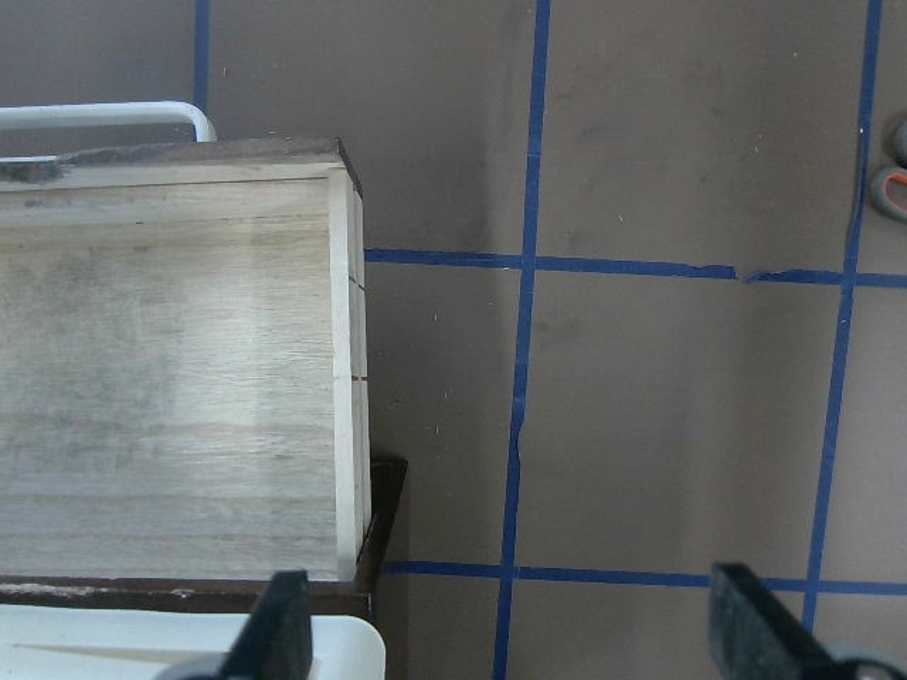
Suppose you drive the end effector forward by 10 cm. Would you still come up short of the white bar handle? Yes or no?

Yes

Q: Based on the wrist camera image, which vertical direction must the end effector shift to point directly at the white bar handle?

up

Which way is the white bar handle from the fingertips, left or right, and how far? Use cm. No need to be exact.

left 19

